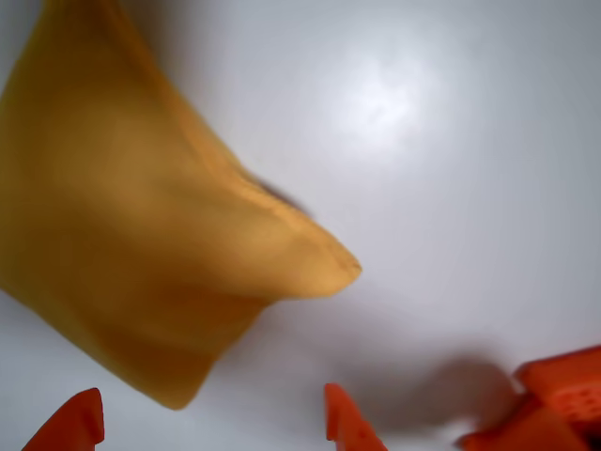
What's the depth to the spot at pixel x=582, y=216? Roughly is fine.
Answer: It's 6 inches away.
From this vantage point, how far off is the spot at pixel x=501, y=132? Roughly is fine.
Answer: Estimated at 5 inches.
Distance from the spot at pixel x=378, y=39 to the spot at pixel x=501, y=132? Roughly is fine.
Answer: Just about 2 inches.
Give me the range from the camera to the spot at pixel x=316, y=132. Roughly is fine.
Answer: Roughly 5 inches from the viewpoint.
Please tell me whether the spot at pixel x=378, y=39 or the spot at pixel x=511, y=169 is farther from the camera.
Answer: The spot at pixel x=511, y=169 is more distant.
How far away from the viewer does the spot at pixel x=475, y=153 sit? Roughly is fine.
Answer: The depth is 5 inches.
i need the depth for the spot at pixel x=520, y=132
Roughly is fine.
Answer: About 5 inches.
